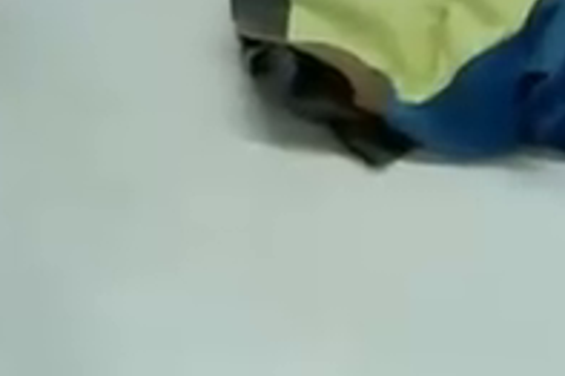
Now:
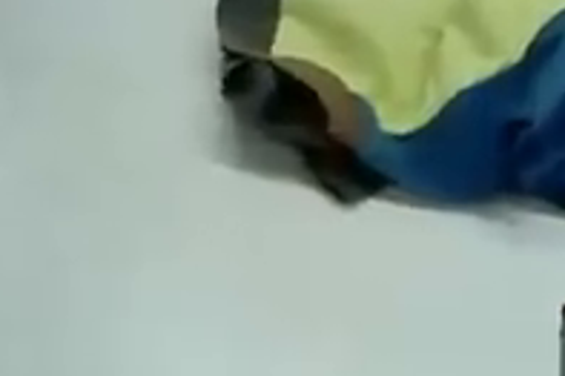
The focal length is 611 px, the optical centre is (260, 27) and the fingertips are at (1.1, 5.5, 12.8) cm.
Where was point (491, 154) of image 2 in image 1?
[507, 109]
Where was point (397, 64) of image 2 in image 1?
[407, 41]
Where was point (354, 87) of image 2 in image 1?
[371, 63]
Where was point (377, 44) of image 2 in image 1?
[387, 24]
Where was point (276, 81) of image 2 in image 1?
[297, 63]
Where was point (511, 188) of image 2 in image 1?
[528, 138]
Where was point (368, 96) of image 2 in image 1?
[385, 70]
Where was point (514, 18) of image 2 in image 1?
out of view
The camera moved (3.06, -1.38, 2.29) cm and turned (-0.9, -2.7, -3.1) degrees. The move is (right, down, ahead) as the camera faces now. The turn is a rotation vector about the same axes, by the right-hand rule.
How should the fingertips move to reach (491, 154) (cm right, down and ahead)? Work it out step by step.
Match in image 1: (507, 109)
Lens distortion: large, but it mostly cancels out here
With the camera's turn undone = (507, 109) rotated by (0.9, 2.7, 3.1) degrees = (536, 115)
Disparity in x = 536 − 491 = 45 px
Pixels from centre = 536 − 260 = 276 px
Depth = (focal length × move right − pixels from centre × move ahead) / disparity = (611 × 3.06 − 276 × 2.29) / 45 = (1869.66 − 632.04) / 45 = 1237.62 / 45 = 27.5 cm
Right of the camera ≈ 11.1 cm
Down from the camera ≈ 6.1 cm
Offset = (right, down, depth) − fingertips = (11.1, 6.1, 27.5) − (1.1, 5.5, 12.8) = (10.0, 0.6, 14.7) cm
Between the fingers? no
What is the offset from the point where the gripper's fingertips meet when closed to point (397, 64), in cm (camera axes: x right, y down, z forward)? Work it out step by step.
Match in image 1: (407, 41)
Lens distortion: small
With the camera's turn undone = (407, 41) rotated by (0.9, 2.7, 3.1) degrees = (437, 40)
Disparity in x = 437 − 397 = 40 px
Pixels from centre = 437 − 260 = 177 px
Depth = (focal length × move right − pixels from centre × move ahead) / disparity = (611 × 3.06 − 177 × 2.29) / 40 = (1869.66 − 405.33) / 40 = 1464.33 / 40 = 36.6 cm
Right of the camera = (x − centre x) × depth / focal length = (397 − 260) × 36.6 / 611 = 8.2 cm
Down from the camera = (y − centre y) × depth / focal length = (64 − 27) × 36.6 / 611 = 2.2 cm
Offset = (right, down, depth) − fingertips = (8.2, 2.2, 36.6) − (1.1, 5.5, 12.8) = (7.1, -3.3, 23.8) cm
Between the fingers? no
